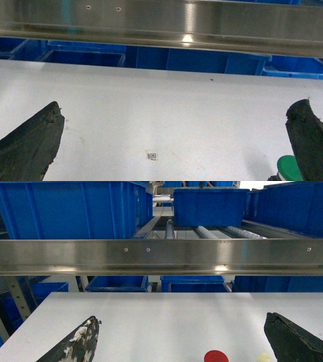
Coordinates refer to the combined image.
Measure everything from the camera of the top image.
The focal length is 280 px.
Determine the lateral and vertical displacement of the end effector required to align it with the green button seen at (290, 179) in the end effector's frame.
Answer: Depth aside, aligning with the green button seen at (290, 179) needs a move of 14.3 cm right and 20.5 cm down.
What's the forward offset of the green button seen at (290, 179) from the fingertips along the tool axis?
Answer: Depth-wise, along the approach, the green button seen at (290, 179) lies in front of the fingers by 11.7 cm.
